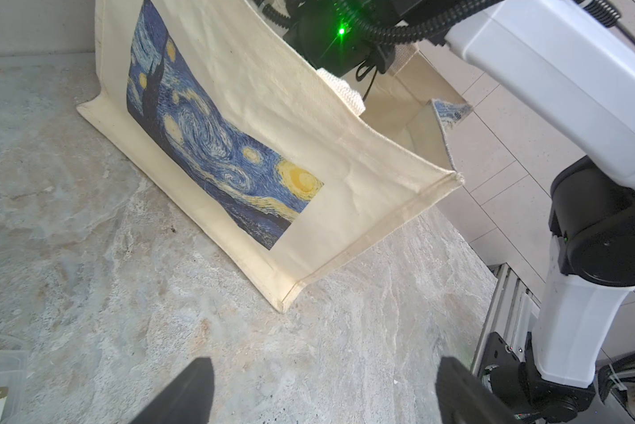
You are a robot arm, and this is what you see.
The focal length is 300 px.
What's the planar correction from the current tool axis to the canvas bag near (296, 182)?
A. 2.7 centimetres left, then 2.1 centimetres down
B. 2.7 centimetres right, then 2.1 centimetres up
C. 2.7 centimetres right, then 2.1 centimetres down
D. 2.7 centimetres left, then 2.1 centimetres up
A

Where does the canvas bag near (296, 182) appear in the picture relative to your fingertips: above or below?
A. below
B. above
B

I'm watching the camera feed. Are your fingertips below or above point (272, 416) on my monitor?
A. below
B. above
B

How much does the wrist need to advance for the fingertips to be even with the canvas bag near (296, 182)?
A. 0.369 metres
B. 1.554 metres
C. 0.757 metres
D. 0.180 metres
D

